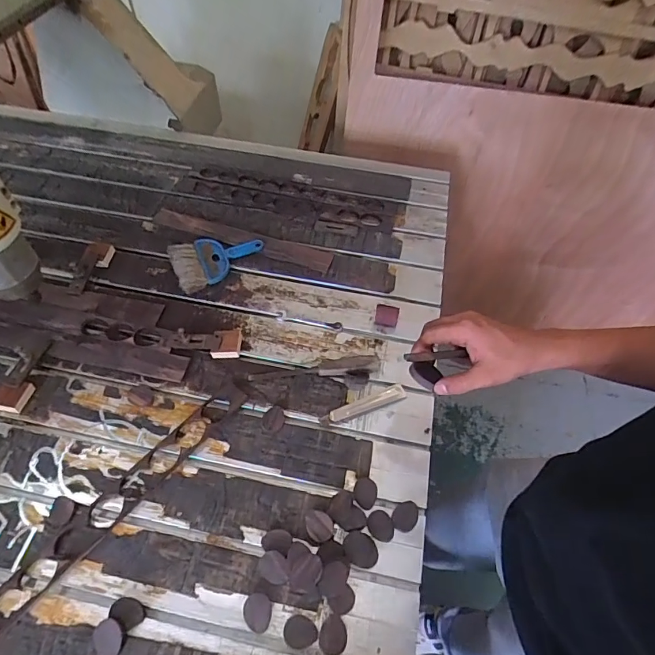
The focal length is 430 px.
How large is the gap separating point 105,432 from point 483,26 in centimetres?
142.6

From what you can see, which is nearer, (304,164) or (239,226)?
(239,226)

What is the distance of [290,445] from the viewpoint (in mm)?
698

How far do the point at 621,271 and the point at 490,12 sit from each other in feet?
2.957

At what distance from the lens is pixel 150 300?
33.80 inches

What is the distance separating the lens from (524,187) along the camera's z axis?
134.7 cm

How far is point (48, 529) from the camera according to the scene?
621 mm

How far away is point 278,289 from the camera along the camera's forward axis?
2.912 ft

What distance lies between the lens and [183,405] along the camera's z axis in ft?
2.425

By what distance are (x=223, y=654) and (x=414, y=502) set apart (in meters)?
0.322

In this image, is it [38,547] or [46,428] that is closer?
[38,547]

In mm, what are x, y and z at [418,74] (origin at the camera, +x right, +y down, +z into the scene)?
(285, -794, 1363)

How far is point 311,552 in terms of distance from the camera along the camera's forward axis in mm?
592

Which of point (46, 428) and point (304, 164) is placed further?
point (304, 164)

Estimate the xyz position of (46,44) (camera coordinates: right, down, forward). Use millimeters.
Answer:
(-656, -662, 1013)

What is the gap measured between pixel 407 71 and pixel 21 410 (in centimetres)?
136.7

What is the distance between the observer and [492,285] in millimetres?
1625

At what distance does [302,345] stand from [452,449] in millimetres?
886

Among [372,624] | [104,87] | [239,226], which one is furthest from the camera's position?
[104,87]

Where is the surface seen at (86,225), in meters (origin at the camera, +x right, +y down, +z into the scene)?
(-0.541, -0.230, 0.975)

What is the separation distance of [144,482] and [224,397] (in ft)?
0.575

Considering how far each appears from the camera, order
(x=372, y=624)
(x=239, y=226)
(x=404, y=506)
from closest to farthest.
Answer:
1. (x=372, y=624)
2. (x=404, y=506)
3. (x=239, y=226)

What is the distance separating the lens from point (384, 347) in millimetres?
816
